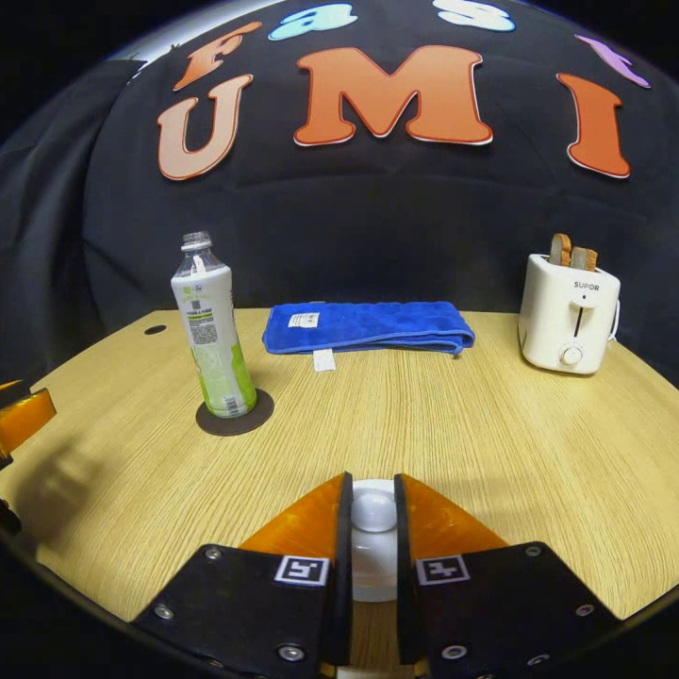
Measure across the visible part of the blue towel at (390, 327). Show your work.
True size ≈ 36.0 cm
Endpoints: (266, 326), (470, 328)
Size in the image = √((470 - 266)² + (328 - 326)²) = 204 px
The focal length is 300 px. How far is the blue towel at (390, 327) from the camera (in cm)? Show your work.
Depth = focal length · true size / size in the image = 300 · 36.0 / 204 = 52.9 cm
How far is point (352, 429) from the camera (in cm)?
30.3
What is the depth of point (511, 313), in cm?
65.3
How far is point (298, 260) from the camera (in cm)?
61.4
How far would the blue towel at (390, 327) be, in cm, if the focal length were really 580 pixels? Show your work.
Depth = focal length · true size / size in the image = 580 · 36.0 / 204 = 102.4 cm
